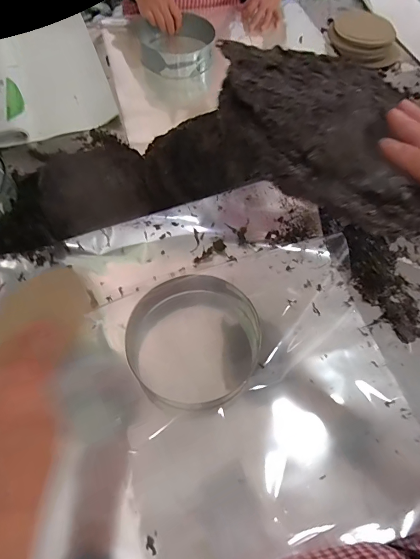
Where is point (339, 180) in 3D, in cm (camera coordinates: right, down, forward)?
(7.7, -5.9, 21.3)

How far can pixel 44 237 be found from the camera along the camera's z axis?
1.812 ft

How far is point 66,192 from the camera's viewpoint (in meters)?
0.594

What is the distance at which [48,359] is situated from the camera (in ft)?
1.002

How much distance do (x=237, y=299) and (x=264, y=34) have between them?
79.0 cm

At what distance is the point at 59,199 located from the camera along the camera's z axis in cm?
58.8

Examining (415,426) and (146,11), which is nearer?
(415,426)

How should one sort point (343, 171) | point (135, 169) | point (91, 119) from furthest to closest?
point (91, 119)
point (135, 169)
point (343, 171)

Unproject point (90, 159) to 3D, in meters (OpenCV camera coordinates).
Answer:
(-0.206, -0.207, 0.615)

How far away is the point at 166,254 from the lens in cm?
57.1

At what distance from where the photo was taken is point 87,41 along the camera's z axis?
84.6cm

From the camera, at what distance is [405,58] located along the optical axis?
2.868ft

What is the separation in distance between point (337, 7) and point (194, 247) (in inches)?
35.60

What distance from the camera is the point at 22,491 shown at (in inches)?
10.43

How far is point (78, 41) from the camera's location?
0.841 meters

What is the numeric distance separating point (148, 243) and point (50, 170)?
21.8 cm

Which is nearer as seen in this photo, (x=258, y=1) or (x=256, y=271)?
(x=256, y=271)

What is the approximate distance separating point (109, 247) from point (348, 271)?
0.381 meters

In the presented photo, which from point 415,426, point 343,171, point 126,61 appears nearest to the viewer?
point 343,171

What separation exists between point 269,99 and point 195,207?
0.338 meters

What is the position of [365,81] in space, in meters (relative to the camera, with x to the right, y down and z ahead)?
(0.131, -0.167, 0.302)

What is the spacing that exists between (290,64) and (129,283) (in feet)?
1.192

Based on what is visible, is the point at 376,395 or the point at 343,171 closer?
the point at 343,171
